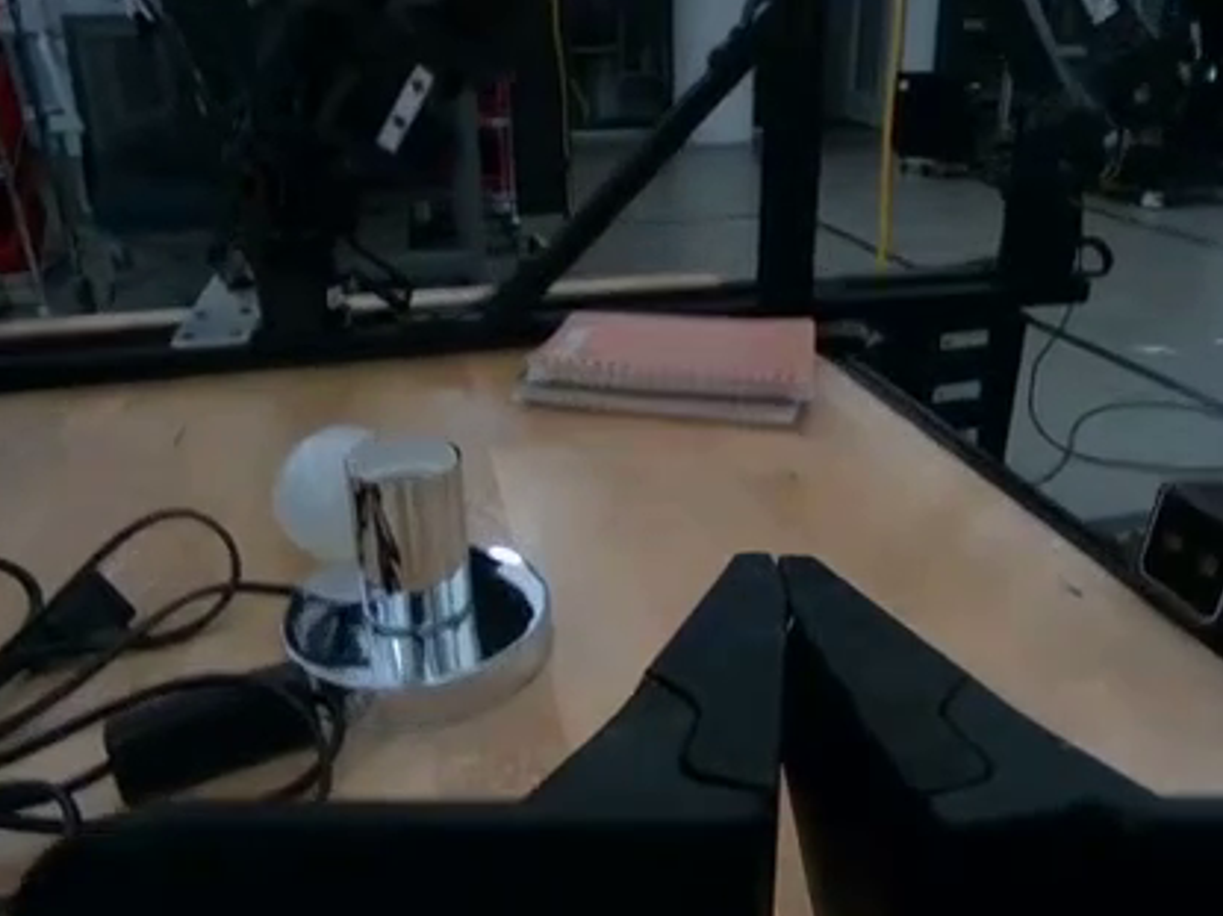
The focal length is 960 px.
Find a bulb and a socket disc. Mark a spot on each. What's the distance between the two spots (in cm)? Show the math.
Bulb: pixel (310, 484), depth ~ 39.9 cm
Socket disc: pixel (449, 673), depth ~ 32.6 cm
Gap in the image plane ~ 9.8 cm
Depth gap = 39.9 - 32.6 = 7.3 cm
Distance = sqrt(gap in the image plane**2 + depth gap**2) = sqrt(9.8**2 + 7.3**2) = 12.2 cm
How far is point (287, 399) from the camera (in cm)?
60.4
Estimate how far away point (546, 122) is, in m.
3.830
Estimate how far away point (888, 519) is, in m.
0.464
